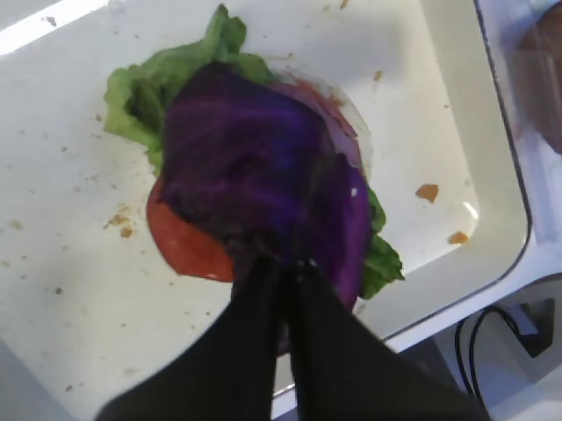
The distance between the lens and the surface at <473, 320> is 45.6 cm.
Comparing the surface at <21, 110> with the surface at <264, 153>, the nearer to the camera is the surface at <264, 153>.
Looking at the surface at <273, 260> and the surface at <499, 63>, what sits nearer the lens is the surface at <273, 260>.
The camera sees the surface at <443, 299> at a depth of 21.1 cm.
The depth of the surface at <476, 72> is 18.2 cm.
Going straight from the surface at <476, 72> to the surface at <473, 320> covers 35.2 cm.
